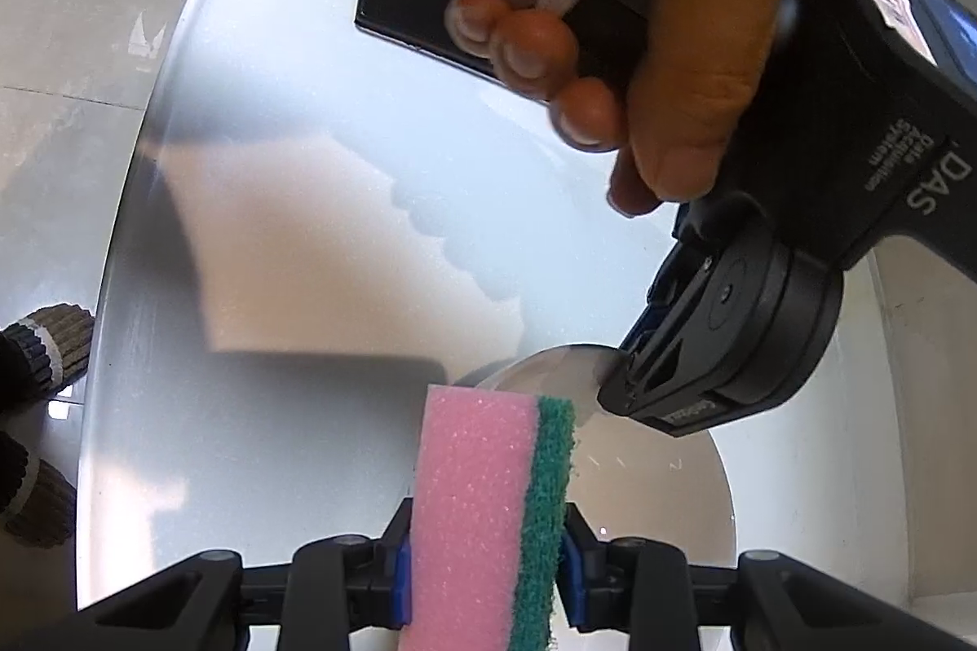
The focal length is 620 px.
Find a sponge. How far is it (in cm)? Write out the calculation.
Position in the image: (495, 451)
Edge pixels: (410, 529), (558, 547)
Apparent span = √((558 - 410)² + (547 - 529)²) = 149 px
Physical span ≈ 2.8 cm
Depth = focal length × physical span / apparent span = 620 × 2.8 / 149 = 11.7 cm
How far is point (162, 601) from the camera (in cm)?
7.5
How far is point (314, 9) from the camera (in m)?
0.260
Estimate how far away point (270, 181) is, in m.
0.232
